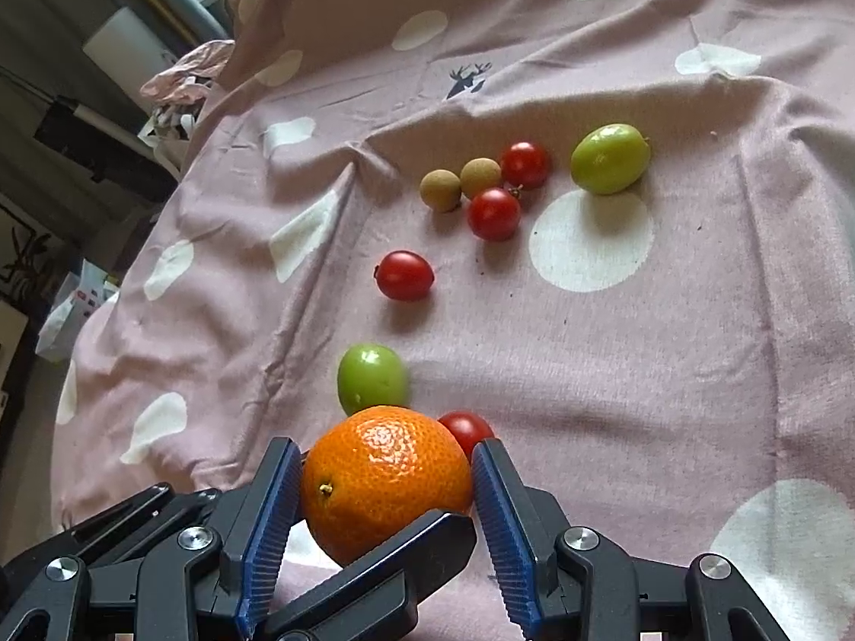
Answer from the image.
Width-wise, the red tomato at [403, 276] comes in at 31 mm.
Checking the green apple at [610, 159] against the orange at [390, 465], the one with less depth is the orange.
The red tomato at [403, 276] lies at roughly 256 mm from the camera.
